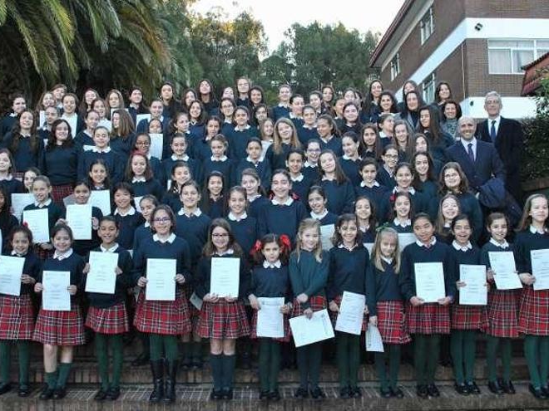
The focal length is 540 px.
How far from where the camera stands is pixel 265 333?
5.31 metres

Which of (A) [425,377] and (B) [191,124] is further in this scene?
(B) [191,124]

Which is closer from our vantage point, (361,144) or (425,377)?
(425,377)

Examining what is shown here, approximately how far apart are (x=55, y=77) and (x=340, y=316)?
328 inches

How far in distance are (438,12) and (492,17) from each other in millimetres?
3016

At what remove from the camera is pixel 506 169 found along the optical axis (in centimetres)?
791

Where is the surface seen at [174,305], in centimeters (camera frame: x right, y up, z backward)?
(-103, -103, -553)

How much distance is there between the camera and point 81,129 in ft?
28.6

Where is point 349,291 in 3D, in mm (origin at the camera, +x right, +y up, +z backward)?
(762, -870, -5541)

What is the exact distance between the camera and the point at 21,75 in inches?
441

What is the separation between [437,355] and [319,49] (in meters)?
37.8

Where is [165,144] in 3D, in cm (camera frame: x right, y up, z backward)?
(-172, 97, -844)

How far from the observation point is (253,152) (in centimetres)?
739

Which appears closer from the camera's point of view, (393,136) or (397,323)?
(397,323)

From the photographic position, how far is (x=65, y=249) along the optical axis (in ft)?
18.3

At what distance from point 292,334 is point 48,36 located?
7721 millimetres

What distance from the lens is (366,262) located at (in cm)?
564

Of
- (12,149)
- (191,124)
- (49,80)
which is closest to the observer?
(12,149)

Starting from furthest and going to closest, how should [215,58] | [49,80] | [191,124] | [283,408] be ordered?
[215,58], [49,80], [191,124], [283,408]

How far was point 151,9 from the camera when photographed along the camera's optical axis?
41.6 ft

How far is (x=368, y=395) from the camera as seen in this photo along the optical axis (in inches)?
218

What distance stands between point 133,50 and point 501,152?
9.11 m

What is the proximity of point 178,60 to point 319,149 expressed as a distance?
9208 millimetres
